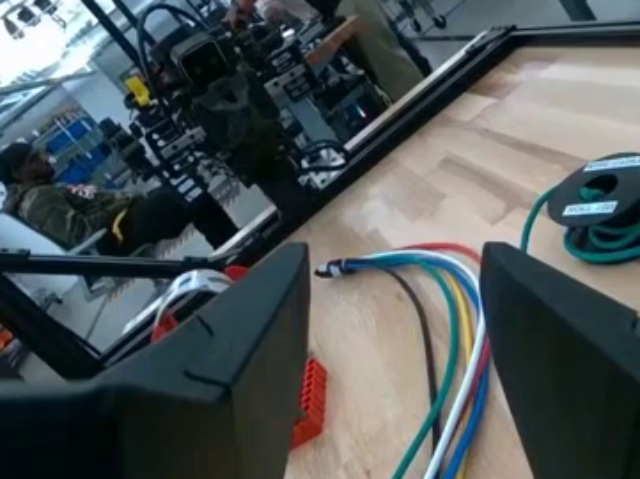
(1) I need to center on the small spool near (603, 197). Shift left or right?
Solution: right
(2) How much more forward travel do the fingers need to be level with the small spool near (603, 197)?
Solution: 22.5 centimeters
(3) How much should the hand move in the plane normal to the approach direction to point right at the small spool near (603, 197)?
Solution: right by 14.6 centimeters, down by 8.6 centimeters
